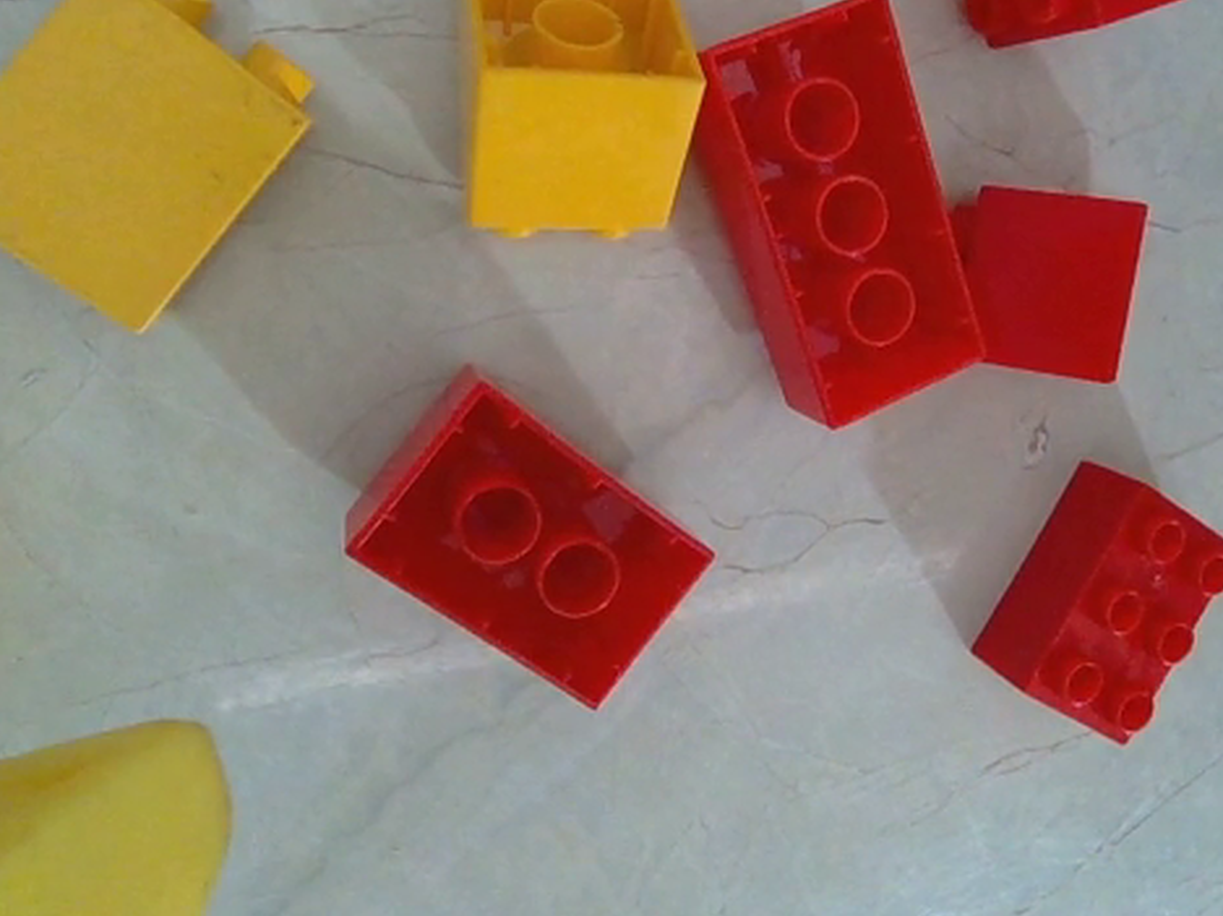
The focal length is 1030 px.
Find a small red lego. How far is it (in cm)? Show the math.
Location: (1106, 598)
Edge pixels: (1049, 707), (1169, 499)
Span in pixels = √((1169 − 1049)² + (707 − 499)²) = 240 px
Physical span ≈ 4.7 cm
Depth = focal length × physical span ÷ span in pixels = 1030 × 4.7 ÷ 240 = 20.2 cm
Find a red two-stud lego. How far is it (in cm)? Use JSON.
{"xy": [530, 533], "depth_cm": 15.7}
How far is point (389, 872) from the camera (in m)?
0.181
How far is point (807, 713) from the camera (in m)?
0.205
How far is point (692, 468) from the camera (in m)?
0.187
